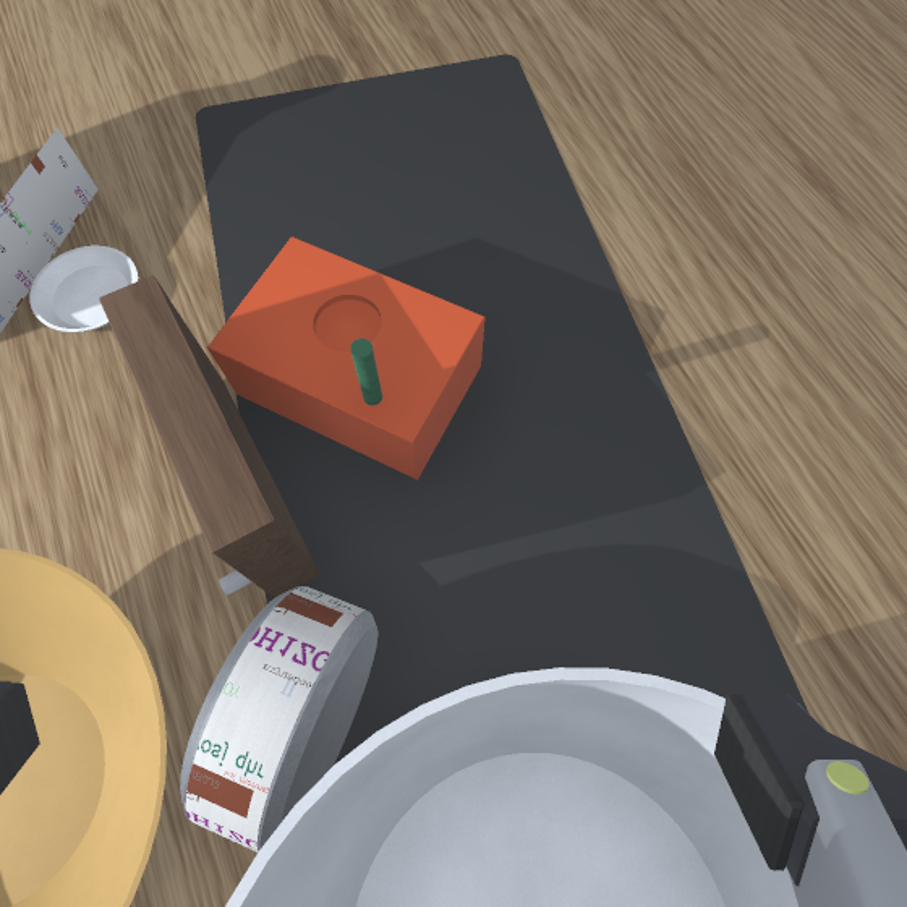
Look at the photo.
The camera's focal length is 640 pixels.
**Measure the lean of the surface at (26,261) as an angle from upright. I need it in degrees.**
Approx. 0 deg

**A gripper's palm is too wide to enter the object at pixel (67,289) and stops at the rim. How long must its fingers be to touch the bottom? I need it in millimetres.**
Approx. 7 mm

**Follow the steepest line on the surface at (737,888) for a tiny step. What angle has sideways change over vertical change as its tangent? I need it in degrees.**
Approx. 20 deg

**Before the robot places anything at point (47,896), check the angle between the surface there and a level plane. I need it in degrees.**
Approx. 48 deg

